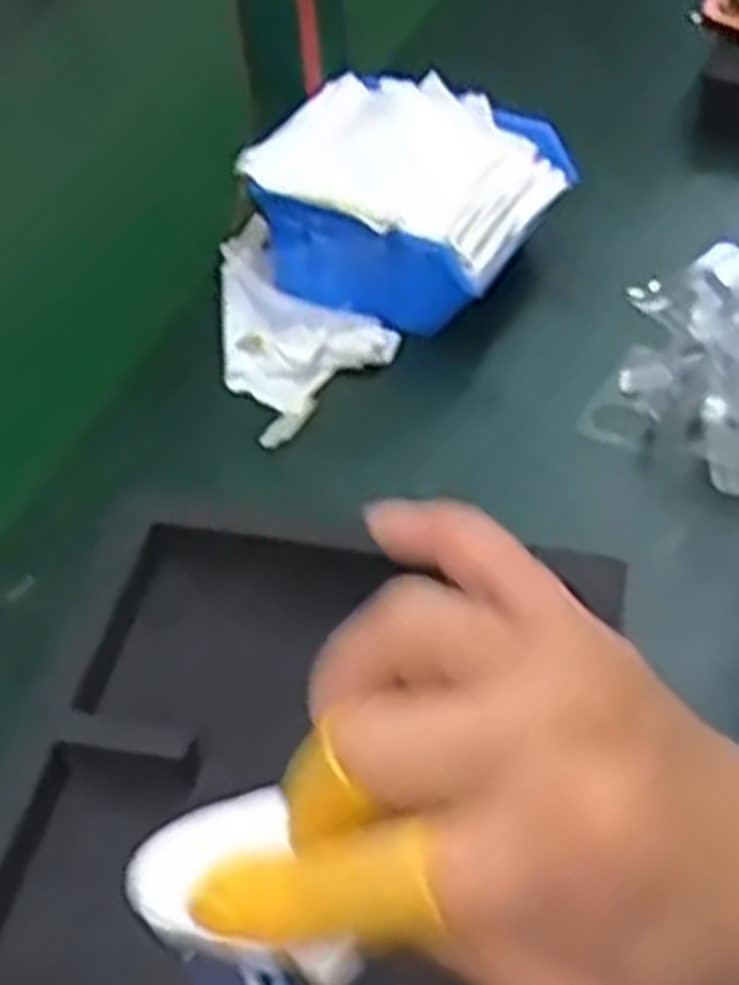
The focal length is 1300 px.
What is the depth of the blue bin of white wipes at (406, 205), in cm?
68.7
